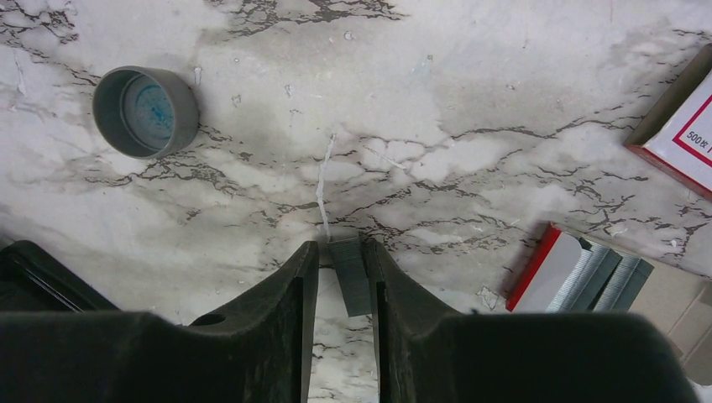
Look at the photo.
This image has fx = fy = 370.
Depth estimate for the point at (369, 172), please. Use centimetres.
14.3 centimetres
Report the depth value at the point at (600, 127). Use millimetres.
130 millimetres
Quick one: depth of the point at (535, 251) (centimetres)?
14.6 centimetres
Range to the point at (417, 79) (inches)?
5.2 inches
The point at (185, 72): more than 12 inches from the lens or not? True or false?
False
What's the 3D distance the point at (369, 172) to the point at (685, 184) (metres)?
0.116 metres
